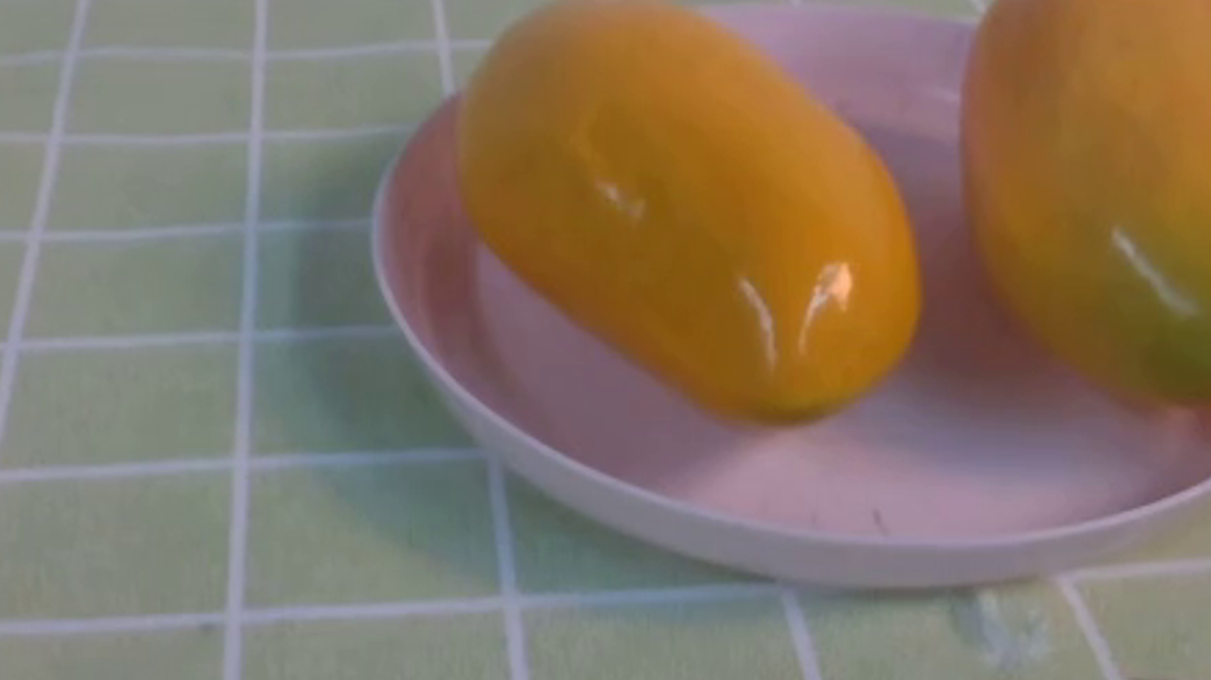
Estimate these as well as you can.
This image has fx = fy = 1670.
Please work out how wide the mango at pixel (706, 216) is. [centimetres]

About 6.3cm across.

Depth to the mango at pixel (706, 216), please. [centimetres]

Depth: 29.4cm.

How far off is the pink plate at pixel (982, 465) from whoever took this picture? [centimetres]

Its depth is about 31.6cm.

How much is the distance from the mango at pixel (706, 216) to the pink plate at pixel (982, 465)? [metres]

That's roughly 0.074m.

